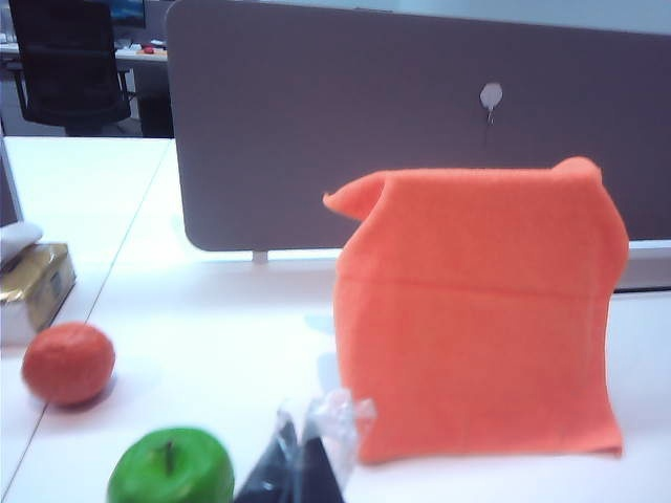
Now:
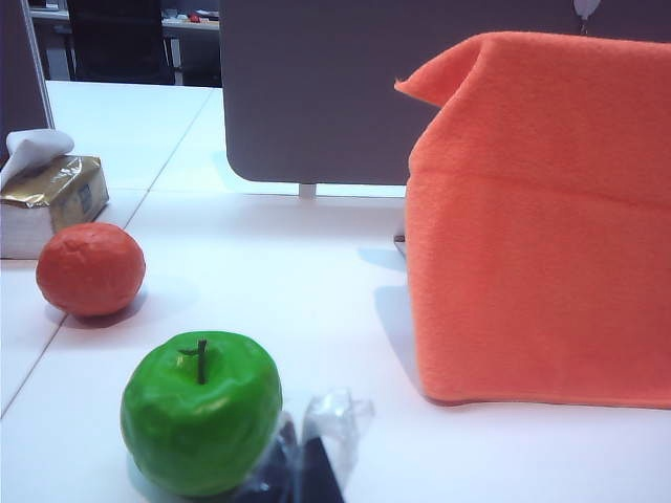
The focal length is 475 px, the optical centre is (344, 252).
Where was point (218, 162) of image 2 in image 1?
[177, 228]
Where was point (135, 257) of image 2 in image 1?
[107, 351]
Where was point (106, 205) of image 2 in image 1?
[74, 285]
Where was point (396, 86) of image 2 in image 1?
[325, 200]
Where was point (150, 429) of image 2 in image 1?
out of view
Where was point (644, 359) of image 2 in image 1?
[529, 414]
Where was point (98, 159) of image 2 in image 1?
[65, 245]
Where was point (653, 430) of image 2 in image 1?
[534, 474]
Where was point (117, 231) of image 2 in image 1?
[91, 330]
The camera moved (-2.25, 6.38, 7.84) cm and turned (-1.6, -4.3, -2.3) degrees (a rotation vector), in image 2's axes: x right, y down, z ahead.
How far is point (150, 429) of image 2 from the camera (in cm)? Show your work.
Match in image 1: out of view, so can't triangulate
Estimated depth ≈ 21.7 cm
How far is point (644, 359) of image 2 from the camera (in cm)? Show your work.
Match in image 1: (529, 414)
Lens distortion: small
Without the rotation = (529, 414) rotated by (1.6, 4.3, 2.3) degrees = (563, 412)
Disparity in x = 563 − 644 = -81 px
Pixels from centre = 563 − 344 = 219 px
Depth = (focal length × move right − pixels from centre × move ahead) ÷ disparity = (475 × (-2.25) − 219 × 7.84) ÷ (-81) = (-1068.75 − 1716.96) ÷ (-81) = -2785.71 ÷ (-81) = 34.4 cm
